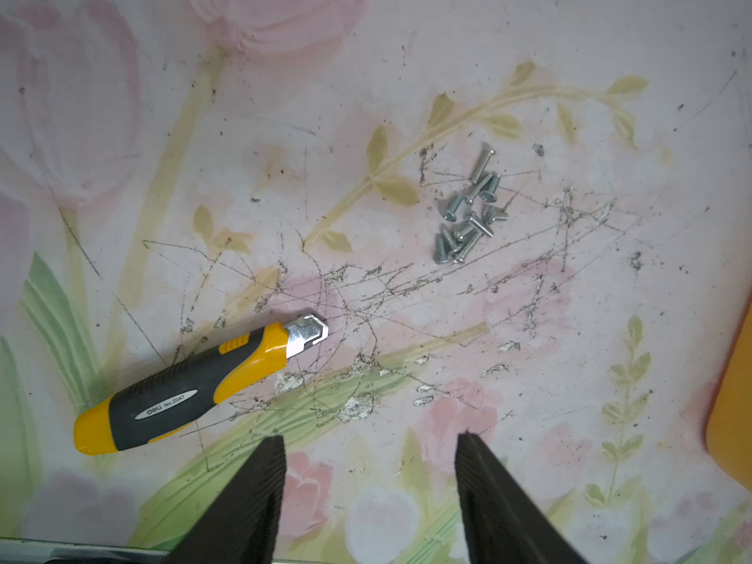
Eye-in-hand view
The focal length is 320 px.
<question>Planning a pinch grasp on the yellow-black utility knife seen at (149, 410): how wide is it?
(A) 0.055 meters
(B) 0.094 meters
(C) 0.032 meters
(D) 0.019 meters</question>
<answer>(C)</answer>
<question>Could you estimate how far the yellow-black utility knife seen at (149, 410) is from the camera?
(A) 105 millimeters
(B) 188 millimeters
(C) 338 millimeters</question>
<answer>(B)</answer>
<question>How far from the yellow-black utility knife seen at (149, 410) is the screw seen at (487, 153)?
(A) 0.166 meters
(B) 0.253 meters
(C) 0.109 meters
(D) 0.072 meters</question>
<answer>(B)</answer>
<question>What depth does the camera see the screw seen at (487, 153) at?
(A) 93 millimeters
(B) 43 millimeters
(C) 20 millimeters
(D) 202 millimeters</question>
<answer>(D)</answer>
